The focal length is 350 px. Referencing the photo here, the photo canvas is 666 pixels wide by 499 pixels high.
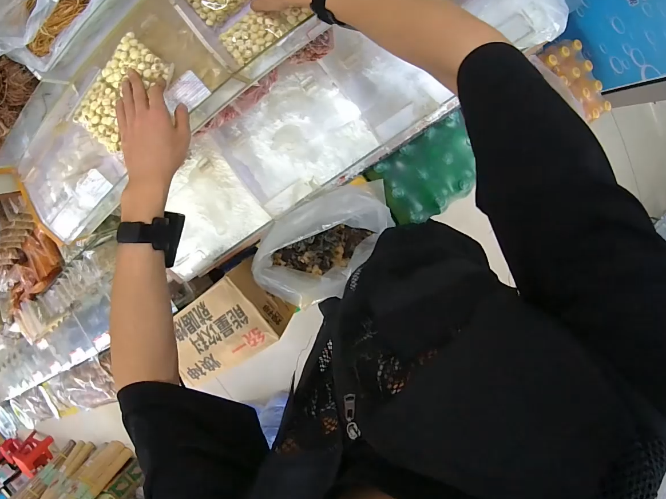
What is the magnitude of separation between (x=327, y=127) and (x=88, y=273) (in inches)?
26.90

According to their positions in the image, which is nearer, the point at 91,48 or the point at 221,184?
the point at 91,48

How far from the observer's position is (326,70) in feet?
2.170

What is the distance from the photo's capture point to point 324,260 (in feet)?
2.684

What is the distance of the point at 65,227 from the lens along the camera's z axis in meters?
0.515

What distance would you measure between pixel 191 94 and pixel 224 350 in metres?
0.587

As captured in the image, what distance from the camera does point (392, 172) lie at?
2.819ft

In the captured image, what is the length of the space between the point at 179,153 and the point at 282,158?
39.2cm

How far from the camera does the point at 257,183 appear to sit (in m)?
0.788

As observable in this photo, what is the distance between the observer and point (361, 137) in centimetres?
73.5

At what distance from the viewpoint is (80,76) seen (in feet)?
1.371

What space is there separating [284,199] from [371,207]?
7.40 inches

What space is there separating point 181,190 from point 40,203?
1.088 feet

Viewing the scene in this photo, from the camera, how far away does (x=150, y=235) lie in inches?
13.05

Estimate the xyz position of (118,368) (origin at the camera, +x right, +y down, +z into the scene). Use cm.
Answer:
(-21.8, 13.1, 30.4)

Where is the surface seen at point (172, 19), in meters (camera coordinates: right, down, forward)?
(-0.223, -0.342, 0.398)

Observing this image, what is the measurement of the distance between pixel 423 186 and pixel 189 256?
1.984 ft

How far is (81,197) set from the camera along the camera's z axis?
0.493m

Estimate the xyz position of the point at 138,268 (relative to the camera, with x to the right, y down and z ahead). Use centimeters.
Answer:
(-19.7, 2.1, 32.0)
